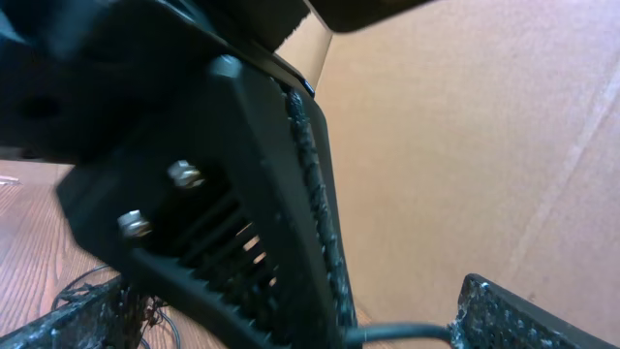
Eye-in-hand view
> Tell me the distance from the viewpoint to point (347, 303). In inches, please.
Point (347, 303) sits about 3.1 inches away.
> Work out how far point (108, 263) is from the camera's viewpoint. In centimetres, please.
Around 8.1 centimetres.
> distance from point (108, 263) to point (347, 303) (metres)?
0.062 metres
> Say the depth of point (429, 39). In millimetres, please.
The camera is 605 millimetres from point (429, 39).
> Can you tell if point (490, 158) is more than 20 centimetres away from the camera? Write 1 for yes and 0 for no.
1
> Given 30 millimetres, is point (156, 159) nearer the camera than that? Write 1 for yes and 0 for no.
0
